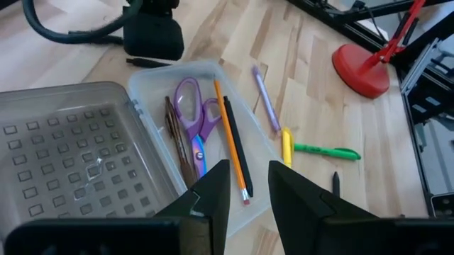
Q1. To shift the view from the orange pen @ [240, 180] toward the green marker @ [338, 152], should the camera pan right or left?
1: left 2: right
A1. 2

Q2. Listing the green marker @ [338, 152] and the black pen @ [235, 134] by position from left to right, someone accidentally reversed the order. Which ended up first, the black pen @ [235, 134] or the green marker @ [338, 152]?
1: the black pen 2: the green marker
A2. 2

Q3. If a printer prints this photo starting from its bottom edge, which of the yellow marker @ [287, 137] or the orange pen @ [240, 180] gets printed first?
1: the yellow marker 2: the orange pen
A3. 2

